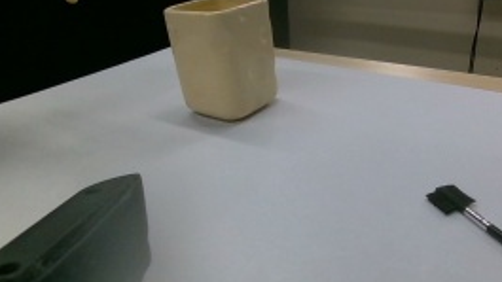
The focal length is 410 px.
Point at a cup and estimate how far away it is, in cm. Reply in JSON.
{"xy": [218, 23], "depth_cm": 36.7}
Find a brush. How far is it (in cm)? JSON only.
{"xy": [449, 199], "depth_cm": 27.8}
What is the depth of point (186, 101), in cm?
43.9
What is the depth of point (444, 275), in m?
0.225
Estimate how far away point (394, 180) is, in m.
0.308
